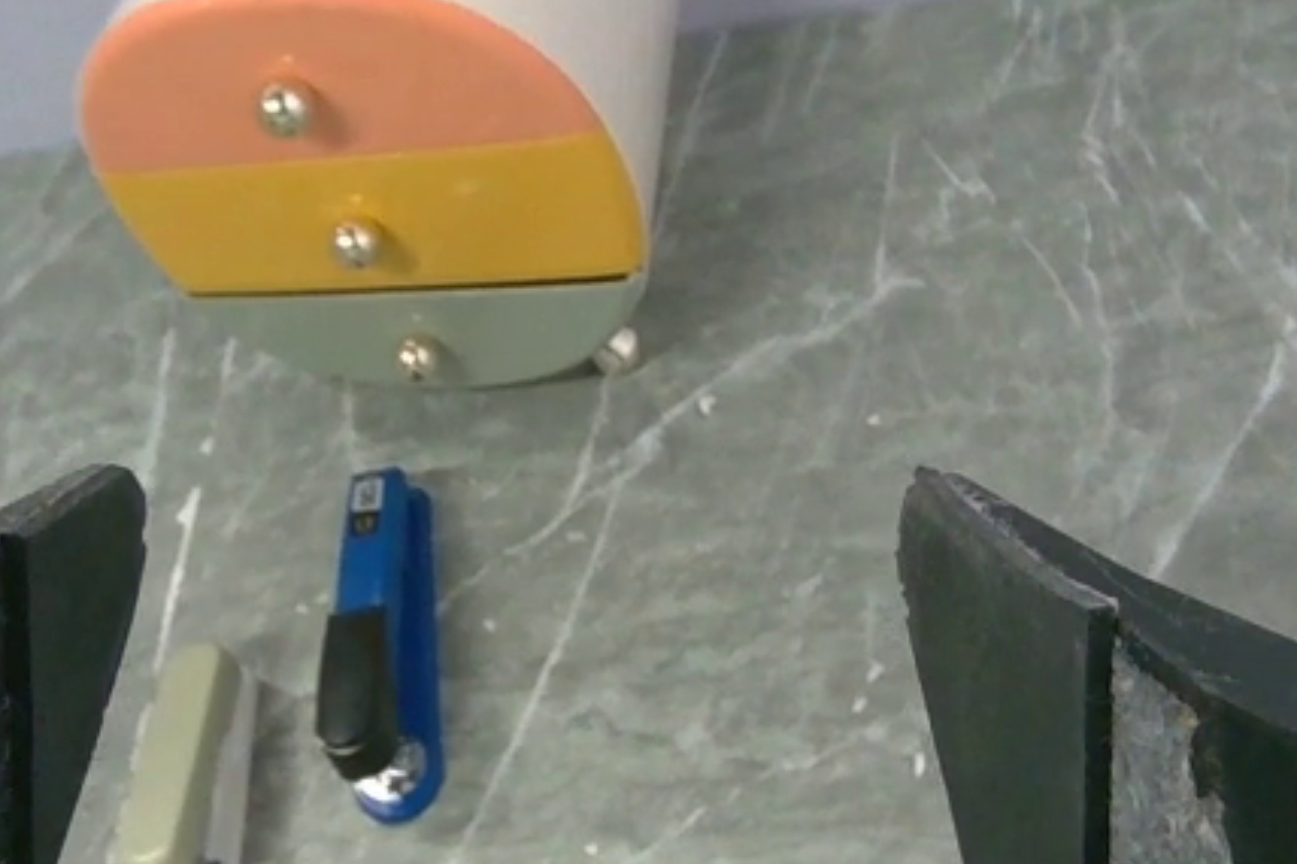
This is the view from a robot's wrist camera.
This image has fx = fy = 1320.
What is the true length of the blue stapler at column 377, row 650, not its size in pixels in centimetres? 14.7
What is the distance between the camera and the blue stapler at column 377, row 650 in centimetres? 52.3
